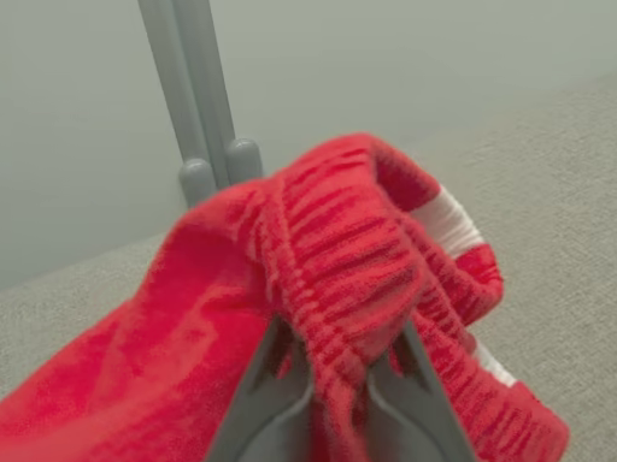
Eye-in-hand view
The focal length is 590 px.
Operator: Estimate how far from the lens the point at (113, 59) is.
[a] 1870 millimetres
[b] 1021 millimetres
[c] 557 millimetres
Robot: c
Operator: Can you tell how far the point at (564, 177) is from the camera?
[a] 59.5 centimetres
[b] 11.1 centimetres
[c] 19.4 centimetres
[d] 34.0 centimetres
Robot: d
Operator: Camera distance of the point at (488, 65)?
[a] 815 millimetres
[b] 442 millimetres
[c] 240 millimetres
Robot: a
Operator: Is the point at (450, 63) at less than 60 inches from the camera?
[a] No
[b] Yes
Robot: b
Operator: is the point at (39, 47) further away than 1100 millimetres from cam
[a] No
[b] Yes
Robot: a
